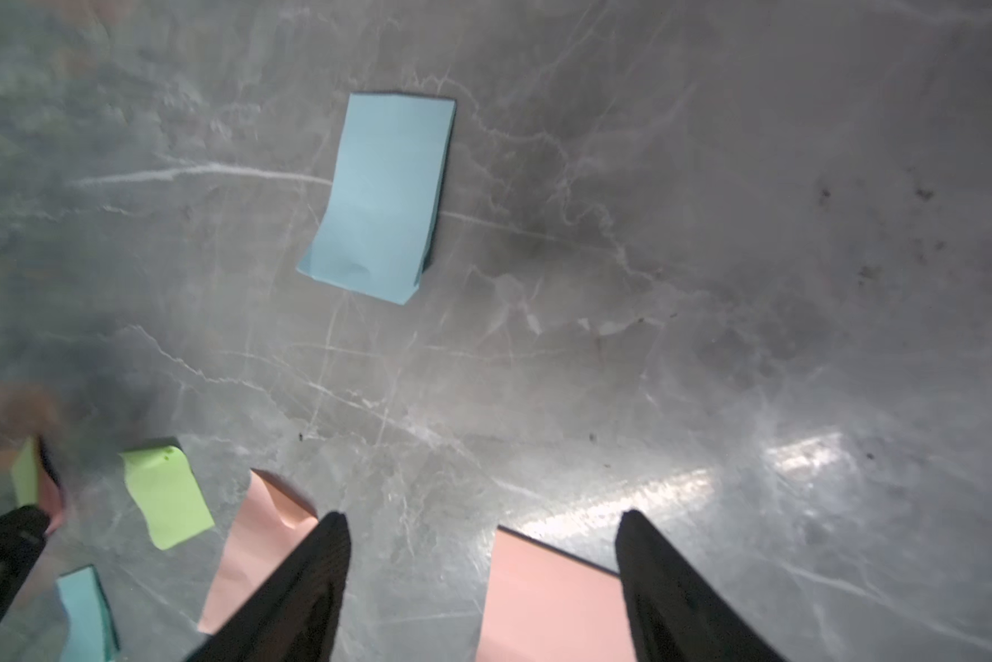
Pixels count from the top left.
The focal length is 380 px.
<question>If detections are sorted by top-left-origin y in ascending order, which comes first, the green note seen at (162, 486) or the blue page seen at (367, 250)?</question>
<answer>the blue page</answer>
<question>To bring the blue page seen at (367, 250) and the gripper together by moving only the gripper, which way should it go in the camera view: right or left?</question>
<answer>left</answer>
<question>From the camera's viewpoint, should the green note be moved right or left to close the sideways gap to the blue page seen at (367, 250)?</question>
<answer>right</answer>
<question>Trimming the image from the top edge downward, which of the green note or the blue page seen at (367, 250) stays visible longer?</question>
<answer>the green note</answer>
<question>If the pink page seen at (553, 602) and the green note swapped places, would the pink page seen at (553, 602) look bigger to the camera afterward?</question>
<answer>no</answer>
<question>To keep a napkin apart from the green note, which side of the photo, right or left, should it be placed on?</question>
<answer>right</answer>
